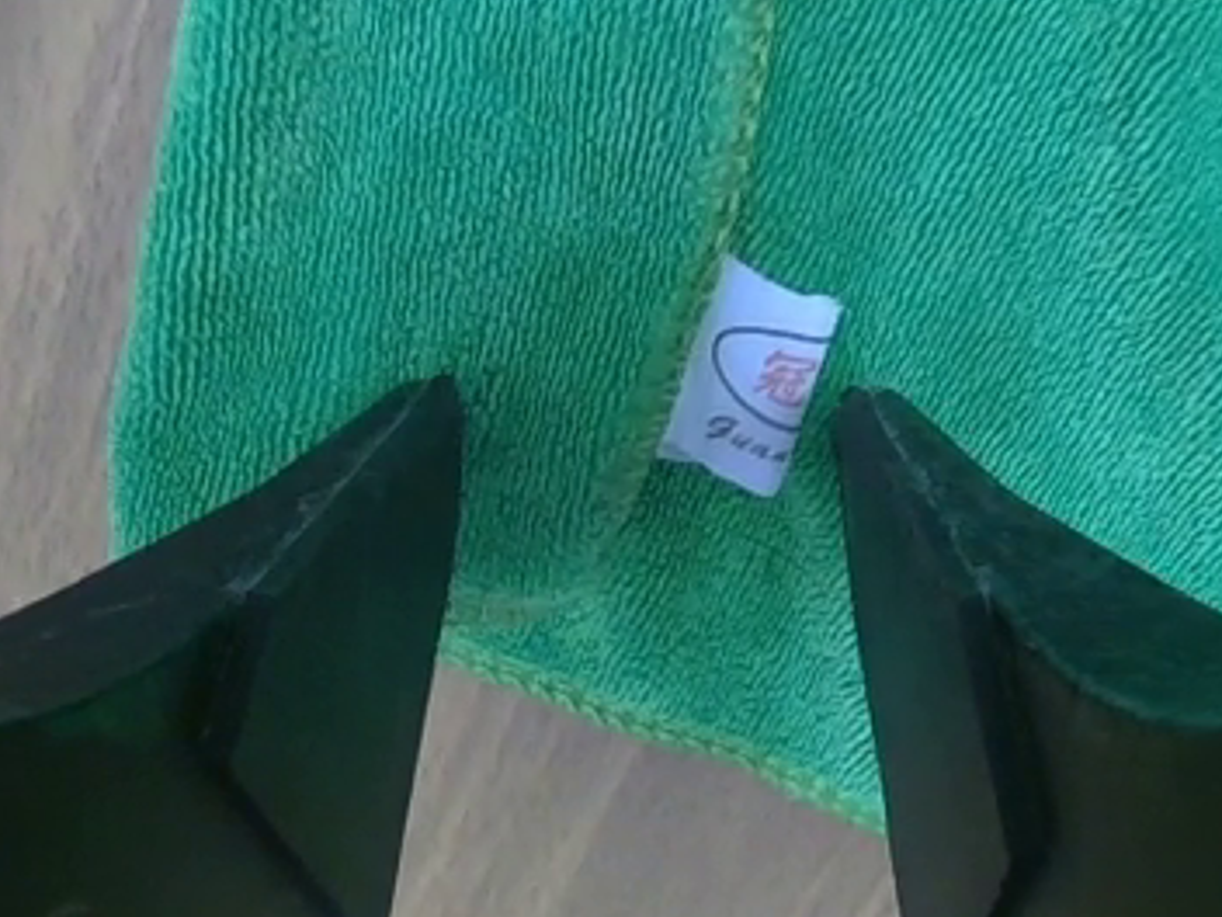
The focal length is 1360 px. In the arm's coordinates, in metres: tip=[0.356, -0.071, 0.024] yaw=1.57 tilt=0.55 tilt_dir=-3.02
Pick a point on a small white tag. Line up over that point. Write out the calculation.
Small white tag: at (765, 335)
Where the gripper would land: (650, 396)
Error right in the picture ~ 0.012 m
Error up in the picture ~ 0.007 m
Picture right, in the arm's axes = (cos(yaw), sin(yaw)) = (cos(1.57), sin(1.57)) = (0.001, 1.000)
Picture up, in the arm's axes = (-sin(yaw), cos(yaw)) = (-1.000, 0.001)
Move = error right * picture right + error up * picture up = 0.012 * (0.001, 1.000) + 0.007 * (-1.000, 0.001) = (-0.007, 0.012) m
Goal = tip + move = (0.356, -0.071) + (-0.007, 0.012) = (0.349, -0.059) m
Length of the move = sqrt((-0.007)**2 + 0.012**2) = 0.014 m
Lined up to begin with (within 0.02 m)? 0.014 < 0.02, so yes
